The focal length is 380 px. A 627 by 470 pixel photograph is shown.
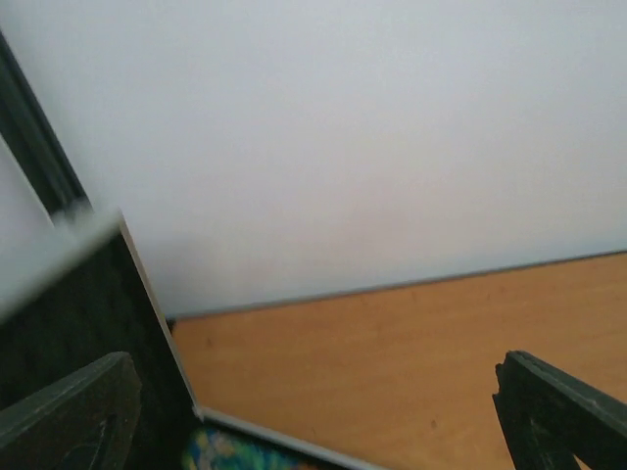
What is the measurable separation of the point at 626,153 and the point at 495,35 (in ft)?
0.723

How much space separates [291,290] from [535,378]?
16.43 inches

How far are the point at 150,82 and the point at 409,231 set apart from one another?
0.312 meters

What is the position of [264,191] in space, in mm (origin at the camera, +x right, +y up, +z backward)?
(-49, 47, -403)

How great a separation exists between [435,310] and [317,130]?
0.792 feet

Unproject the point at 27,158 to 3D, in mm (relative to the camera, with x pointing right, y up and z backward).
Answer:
(-249, 69, -334)

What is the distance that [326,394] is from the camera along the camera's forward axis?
1.213 ft

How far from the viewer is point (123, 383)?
0.302 ft

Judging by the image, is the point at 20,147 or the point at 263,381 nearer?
the point at 20,147

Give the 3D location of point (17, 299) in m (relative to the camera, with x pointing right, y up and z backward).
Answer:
(-0.131, -0.028, -0.169)

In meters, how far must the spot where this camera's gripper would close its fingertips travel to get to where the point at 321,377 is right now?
0.310

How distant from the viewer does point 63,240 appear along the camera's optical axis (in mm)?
192

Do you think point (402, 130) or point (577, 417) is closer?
point (577, 417)

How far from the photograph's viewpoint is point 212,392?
1.268 feet

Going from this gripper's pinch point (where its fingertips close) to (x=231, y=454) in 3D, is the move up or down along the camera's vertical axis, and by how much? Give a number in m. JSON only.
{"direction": "down", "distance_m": 0.133}

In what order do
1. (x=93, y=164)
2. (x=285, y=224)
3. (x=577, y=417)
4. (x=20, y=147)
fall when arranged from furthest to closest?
(x=285, y=224)
(x=93, y=164)
(x=20, y=147)
(x=577, y=417)

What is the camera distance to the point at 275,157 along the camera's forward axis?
1.253 feet

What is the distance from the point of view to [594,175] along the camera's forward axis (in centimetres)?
43.1

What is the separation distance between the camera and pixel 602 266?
18.11 inches

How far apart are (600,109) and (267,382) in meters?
0.436

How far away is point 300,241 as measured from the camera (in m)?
0.446

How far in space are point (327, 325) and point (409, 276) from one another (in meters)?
0.131

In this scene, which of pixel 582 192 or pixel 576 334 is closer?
pixel 576 334

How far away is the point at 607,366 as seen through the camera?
1.168 ft

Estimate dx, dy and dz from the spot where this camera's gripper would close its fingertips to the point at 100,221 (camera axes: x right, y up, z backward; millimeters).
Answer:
(-114, 43, -109)

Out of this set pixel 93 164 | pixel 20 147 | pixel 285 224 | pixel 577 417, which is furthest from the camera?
pixel 285 224

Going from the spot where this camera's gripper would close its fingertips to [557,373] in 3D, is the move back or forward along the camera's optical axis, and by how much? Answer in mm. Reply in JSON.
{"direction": "back", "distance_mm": 17}
